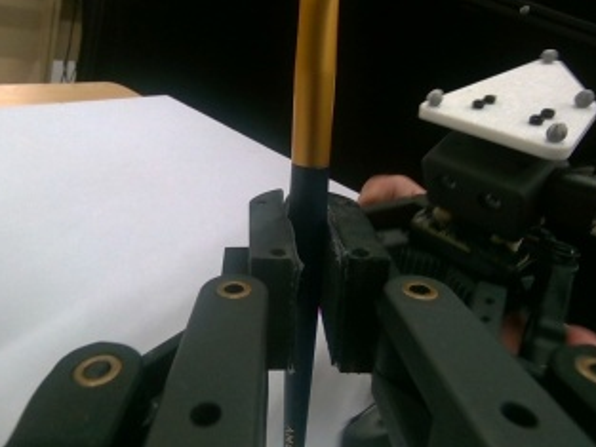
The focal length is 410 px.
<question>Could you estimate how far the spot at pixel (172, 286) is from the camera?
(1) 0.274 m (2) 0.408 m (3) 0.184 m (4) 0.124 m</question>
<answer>1</answer>
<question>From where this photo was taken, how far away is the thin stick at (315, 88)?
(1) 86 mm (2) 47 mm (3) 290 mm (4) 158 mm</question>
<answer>1</answer>
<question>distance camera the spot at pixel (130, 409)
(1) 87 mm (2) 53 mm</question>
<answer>2</answer>
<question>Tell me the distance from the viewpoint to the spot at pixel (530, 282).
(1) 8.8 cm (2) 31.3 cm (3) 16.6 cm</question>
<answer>3</answer>
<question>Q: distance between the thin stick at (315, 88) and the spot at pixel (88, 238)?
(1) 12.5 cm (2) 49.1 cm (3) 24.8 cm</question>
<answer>3</answer>
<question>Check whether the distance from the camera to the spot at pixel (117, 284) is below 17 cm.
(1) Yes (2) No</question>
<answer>2</answer>
